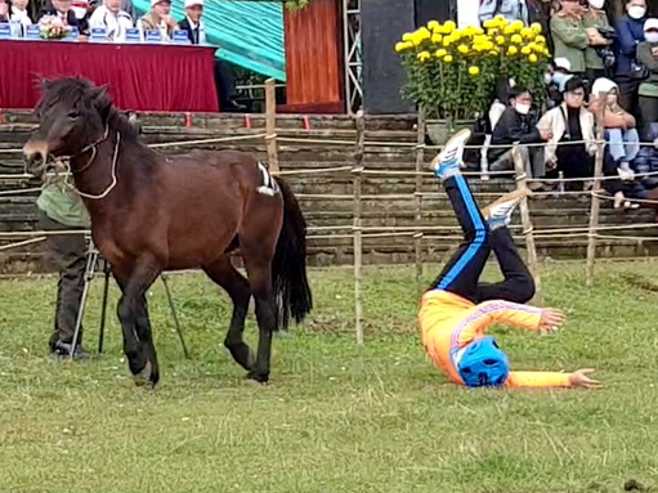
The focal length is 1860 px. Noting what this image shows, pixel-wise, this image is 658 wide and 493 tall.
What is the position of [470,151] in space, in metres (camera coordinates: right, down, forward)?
(1.45, -0.97, 19.05)

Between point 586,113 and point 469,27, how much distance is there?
1473mm

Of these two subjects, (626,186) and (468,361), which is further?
(626,186)

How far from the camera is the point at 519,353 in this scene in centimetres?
1320

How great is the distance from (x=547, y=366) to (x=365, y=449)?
4.13 metres

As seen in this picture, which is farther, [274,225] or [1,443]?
[274,225]

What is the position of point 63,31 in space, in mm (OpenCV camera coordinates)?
(-2572, -2085, 18052)

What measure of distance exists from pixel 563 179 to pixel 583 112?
6.24ft

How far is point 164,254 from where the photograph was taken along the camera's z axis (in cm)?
1147

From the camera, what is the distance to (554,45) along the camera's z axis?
2053cm

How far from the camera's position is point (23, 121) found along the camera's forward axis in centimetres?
1766

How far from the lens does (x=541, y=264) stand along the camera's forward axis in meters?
17.9

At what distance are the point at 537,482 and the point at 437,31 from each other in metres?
11.7

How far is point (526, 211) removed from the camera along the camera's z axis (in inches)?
600

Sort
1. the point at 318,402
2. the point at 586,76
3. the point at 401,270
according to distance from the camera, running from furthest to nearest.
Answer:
the point at 586,76 > the point at 401,270 > the point at 318,402

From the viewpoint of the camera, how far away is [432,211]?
717 inches

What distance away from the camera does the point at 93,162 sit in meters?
11.4

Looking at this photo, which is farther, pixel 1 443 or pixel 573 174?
pixel 573 174

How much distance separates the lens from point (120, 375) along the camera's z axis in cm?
1197

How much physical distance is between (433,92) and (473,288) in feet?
27.0

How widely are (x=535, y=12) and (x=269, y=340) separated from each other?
9470mm

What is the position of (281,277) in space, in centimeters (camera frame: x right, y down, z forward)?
(-32, 21, 1253)

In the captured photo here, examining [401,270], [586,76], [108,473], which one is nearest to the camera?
[108,473]
